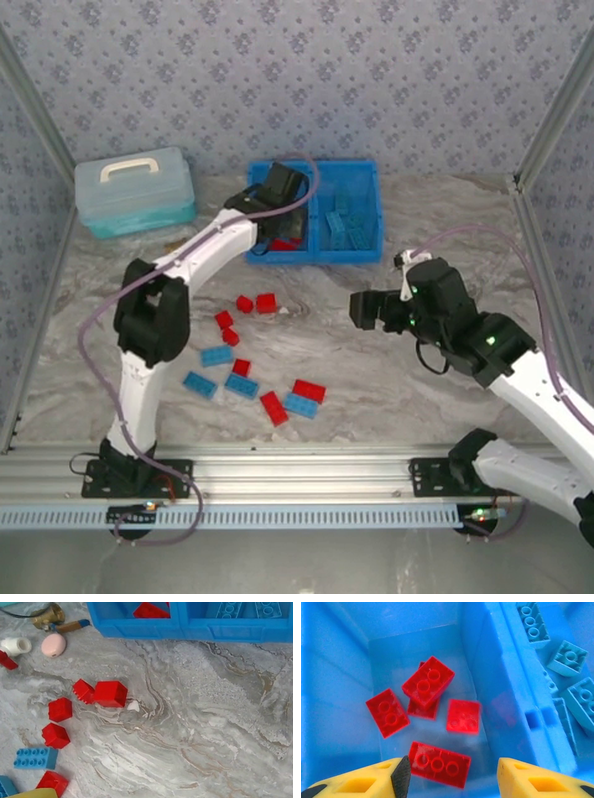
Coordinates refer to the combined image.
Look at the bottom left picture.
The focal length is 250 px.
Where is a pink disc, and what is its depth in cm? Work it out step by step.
Pixel: (53, 645)
Edge pixels: (44, 654), (63, 636)
Apparent size = sqrt((63 - 44)**2 + (654 - 636)**2) = 26 px
Real size ~ 5.0 cm
Depth = focal length * real size / apparent size = 250 * 5.0 / 26 = 48.1 cm
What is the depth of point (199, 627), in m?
0.343
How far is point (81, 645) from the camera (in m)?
0.475
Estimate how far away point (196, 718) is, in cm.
35.1
